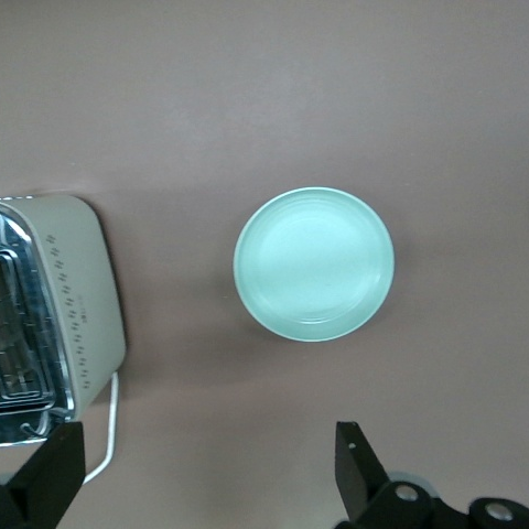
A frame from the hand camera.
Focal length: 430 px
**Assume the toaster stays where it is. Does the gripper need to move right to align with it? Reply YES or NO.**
NO

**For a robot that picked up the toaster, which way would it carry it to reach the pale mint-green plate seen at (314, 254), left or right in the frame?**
right

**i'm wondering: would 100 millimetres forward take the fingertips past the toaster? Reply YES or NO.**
NO

